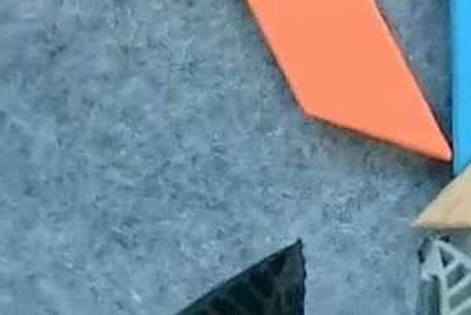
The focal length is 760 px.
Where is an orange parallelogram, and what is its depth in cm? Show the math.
Position in the image: (310, 2)
Endpoints: (281, 67), (381, 15)
Apparent span = √((381 − 281)² + (67 − 15)²) = 113 px
True span ≈ 2.5 cm
Distance from the camera = focal length × true span ÷ apparent span = 760 × 2.5 ÷ 113 = 16.8 cm
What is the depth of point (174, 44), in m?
0.182
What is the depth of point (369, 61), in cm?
16.5
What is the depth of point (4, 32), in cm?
19.0
